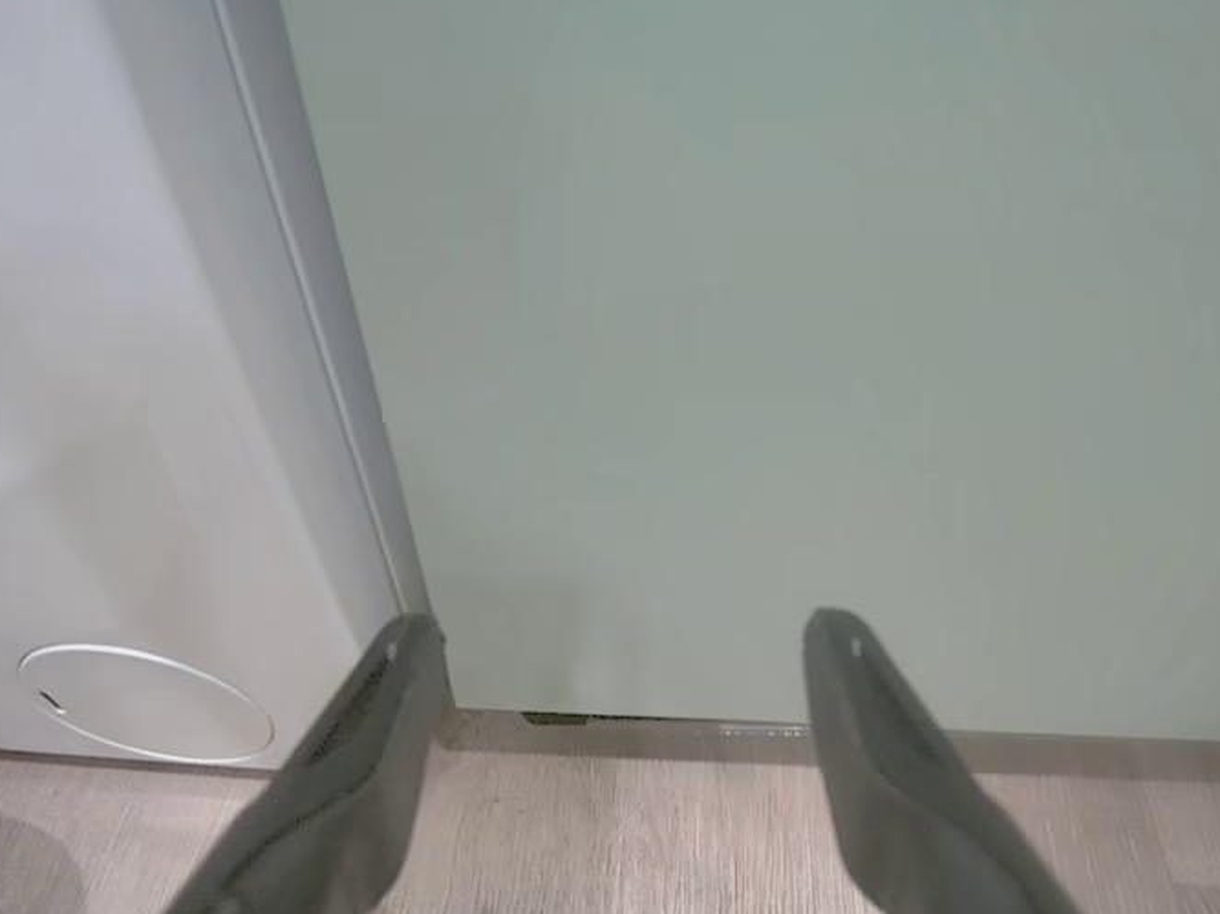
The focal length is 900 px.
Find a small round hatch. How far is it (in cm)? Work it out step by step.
Pixel: (132, 699)
Edges: (18, 674), (273, 734)
Size in pixels = sqrt((273 - 18)^2 + (734 - 674)^2) = 262 px
True size: about 11.8 cm
Depth = focal length * true size / size in pixels = 900 * 11.8 / 262 = 40.5 cm
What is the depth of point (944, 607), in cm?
35.3
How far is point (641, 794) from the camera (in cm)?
50.6
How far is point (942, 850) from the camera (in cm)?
7.4
